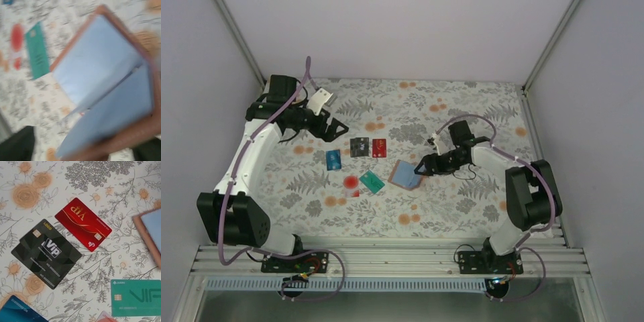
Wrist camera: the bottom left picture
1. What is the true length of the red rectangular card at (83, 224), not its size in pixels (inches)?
Best guess, 3.4 inches.
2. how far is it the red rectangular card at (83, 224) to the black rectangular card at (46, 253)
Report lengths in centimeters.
It comes to 7.7 centimeters.
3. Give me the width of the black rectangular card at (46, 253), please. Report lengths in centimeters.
It's about 8.8 centimeters across.
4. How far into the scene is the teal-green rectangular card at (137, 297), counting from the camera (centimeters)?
It's 33.9 centimeters away.
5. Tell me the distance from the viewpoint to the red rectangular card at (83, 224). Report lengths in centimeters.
Somewhere near 36.6 centimeters.
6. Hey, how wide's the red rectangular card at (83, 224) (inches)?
About 2.0 inches, judging by the image.
